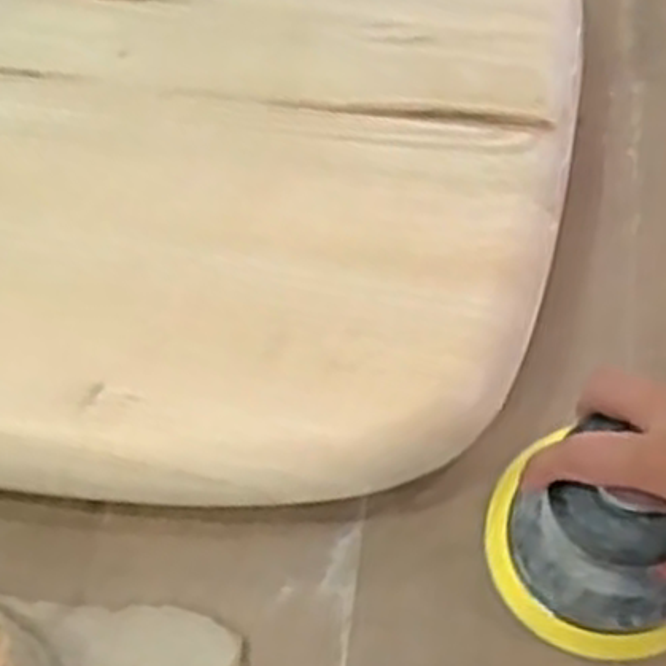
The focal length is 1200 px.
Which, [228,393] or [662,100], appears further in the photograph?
[662,100]

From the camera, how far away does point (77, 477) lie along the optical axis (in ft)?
1.889

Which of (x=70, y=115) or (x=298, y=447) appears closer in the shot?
(x=298, y=447)

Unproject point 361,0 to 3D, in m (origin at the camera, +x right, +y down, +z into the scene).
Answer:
(0.017, -0.179, 0.668)

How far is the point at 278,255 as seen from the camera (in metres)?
0.606

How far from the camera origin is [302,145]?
63.3 cm

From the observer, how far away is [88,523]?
60.7 cm

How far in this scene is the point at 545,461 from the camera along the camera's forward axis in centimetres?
49.3

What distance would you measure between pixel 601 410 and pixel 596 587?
84 millimetres

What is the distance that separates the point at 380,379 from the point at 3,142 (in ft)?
0.802

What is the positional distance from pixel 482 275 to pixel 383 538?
0.447 feet

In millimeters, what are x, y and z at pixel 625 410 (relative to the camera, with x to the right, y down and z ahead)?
(124, 33, 498)

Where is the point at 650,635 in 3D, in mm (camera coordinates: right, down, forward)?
(146, 139, 532)

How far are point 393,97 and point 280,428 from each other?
19.3 cm

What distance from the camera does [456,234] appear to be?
0.593m

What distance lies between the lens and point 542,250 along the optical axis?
0.598 m

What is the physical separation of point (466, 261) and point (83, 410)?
19.6 cm

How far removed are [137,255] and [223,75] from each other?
0.117 meters

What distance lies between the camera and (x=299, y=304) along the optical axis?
1.935 feet

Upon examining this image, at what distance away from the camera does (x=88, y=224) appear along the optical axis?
2.058ft
